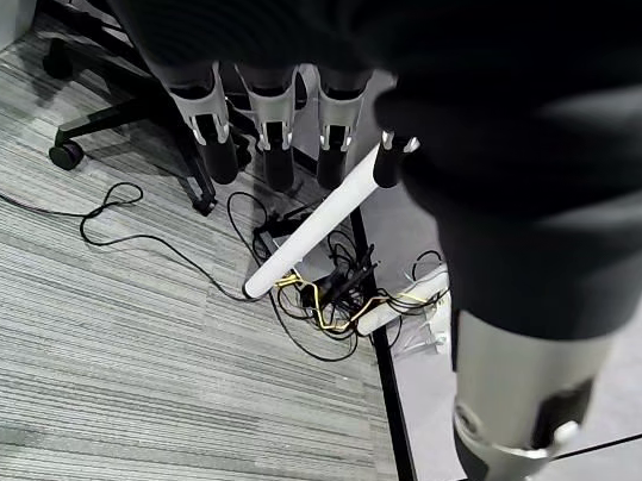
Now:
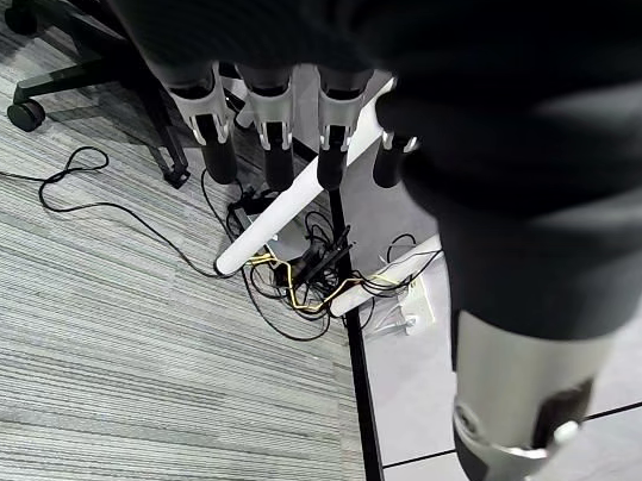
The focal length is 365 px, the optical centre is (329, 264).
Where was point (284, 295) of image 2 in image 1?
[311, 316]
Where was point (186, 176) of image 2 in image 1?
[214, 204]
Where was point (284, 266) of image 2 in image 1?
[310, 287]
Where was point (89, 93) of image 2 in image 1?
[122, 130]
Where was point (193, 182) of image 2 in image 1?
[220, 209]
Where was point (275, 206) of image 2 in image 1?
[302, 230]
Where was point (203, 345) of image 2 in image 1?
[235, 369]
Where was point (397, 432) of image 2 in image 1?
[433, 454]
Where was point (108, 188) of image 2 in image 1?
[143, 220]
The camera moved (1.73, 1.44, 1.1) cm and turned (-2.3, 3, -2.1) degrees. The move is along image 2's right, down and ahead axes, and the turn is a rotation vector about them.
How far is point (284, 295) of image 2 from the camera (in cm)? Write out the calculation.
Same point in image 1: (311, 316)
Lens distortion: small
Without the rotation = (311, 316) rotated by (2.3, -3, 2.1) degrees = (290, 300)
Disparity in x = 290 - 284 = 6 px, too small to triangulate
Estimated depth ≈ 94.7 cm
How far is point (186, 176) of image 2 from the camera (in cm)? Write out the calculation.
Same point in image 1: (214, 204)
Lens distortion: small
Without the rotation = (214, 204) rotated by (2.3, -3, 2.1) degrees = (194, 183)
Disparity in x = 194 - 186 = 8 px, too small to triangulate
Estimated depth ≈ 88.6 cm
